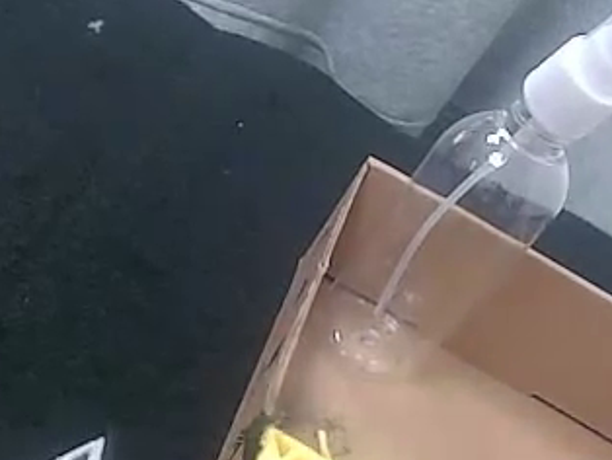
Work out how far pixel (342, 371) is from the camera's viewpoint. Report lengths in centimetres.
About 30.2 cm from the camera.
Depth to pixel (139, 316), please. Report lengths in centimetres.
Roughly 28.7 cm from the viewpoint.
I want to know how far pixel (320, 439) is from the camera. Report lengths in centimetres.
It's roughly 27.5 cm from the lens.
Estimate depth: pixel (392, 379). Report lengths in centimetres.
Approximately 31.2 cm.
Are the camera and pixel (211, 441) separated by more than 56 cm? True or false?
False
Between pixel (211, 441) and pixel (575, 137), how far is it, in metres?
It comes to 0.135 m.
